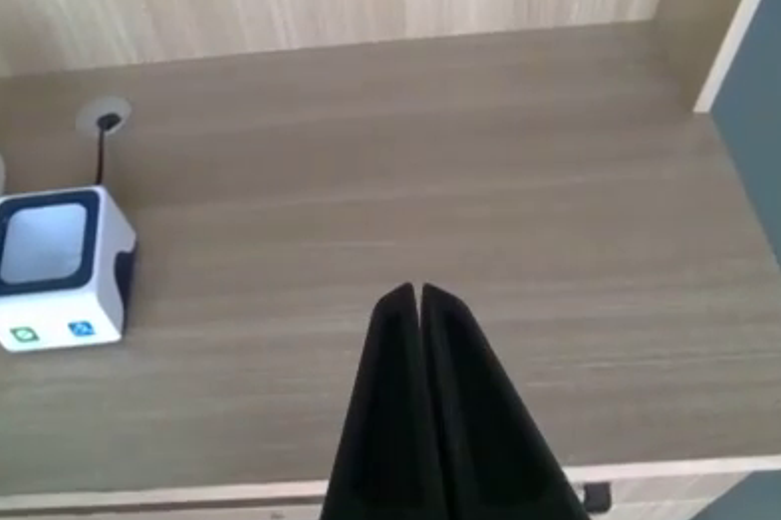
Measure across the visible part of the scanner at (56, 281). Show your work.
Real size ≈ 12.2 cm
Edge pixels: (56, 192), (56, 347)
Size in pixels = 347 - 192 = 155 px
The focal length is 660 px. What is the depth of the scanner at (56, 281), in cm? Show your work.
Depth = focal length · real size / size in pixels = 660 · 12.2 / 155 = 51.9 cm
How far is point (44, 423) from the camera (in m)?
0.485
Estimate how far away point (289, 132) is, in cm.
62.6
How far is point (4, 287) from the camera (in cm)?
48.4
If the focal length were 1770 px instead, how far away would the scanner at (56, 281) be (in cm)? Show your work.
Depth = focal length · real size / size in pixels = 1770 · 12.2 / 155 = 139.3 cm
